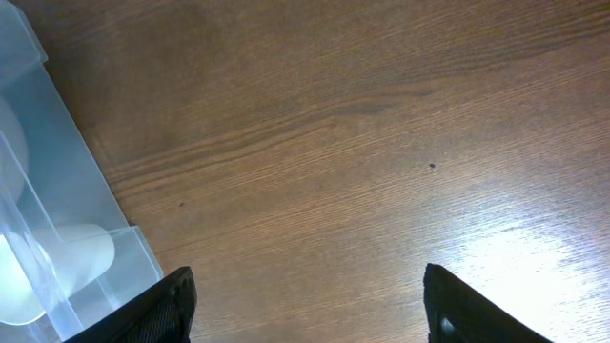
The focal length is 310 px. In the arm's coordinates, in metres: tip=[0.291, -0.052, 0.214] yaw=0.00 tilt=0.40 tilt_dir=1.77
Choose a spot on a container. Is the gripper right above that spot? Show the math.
Container: at (96, 275)
Spot straight below the gripper: (321, 196)
Offset right in the picture ≈ -0.230 m
Offset up in the picture ≈ -0.083 m
Picture right, in the arm's axes = (cos(yaw), sin(yaw)) = (cos(0.00), sin(0.00)) = (1.000, 0.000)
Picture up, in the arm's axes = (-sin(yaw), cos(yaw)) = (0.000, 1.000)
Move = offset right × picture right + offset up × picture up = -0.230 × (1.000, 0.000) + (-0.083) × (0.000, 1.000) = (-0.230, -0.083) m
New position = tip + move = (0.291, -0.052) + (-0.230, -0.083) = (0.061, -0.135) m
Distance to move = √((-0.230)² + (-0.083)²) = 0.245 m
Lined up (within 0.02 m)? 0.245 ≥ 0.02, so no
